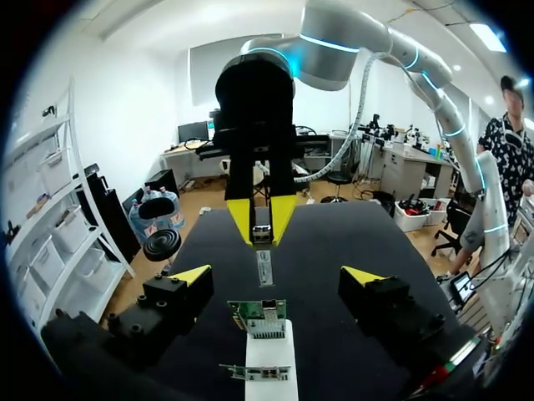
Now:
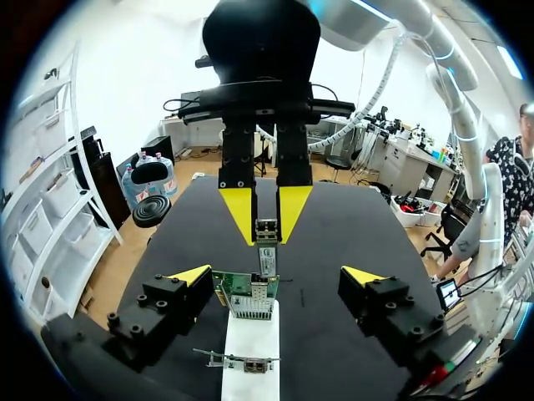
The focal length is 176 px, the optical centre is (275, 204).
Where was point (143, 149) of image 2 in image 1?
[146, 184]
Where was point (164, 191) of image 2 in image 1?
[172, 224]
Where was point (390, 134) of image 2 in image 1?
[385, 141]
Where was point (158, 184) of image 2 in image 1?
[165, 218]
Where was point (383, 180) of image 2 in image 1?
[385, 187]
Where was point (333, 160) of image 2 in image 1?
[334, 176]
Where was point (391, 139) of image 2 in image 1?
[387, 146]
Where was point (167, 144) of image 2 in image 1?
[170, 177]
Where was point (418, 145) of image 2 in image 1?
[414, 146]
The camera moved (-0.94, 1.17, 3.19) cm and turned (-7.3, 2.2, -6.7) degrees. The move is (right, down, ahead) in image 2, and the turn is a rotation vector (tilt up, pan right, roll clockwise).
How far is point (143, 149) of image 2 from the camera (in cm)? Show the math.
Same point in image 1: (146, 184)
Lens distortion: too large to triangulate
Depth by eye ≈ 172.0 cm
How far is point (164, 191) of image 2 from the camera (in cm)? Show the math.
Same point in image 1: (172, 224)
Lens distortion: too large to triangulate
Depth by eye ≈ 163.7 cm
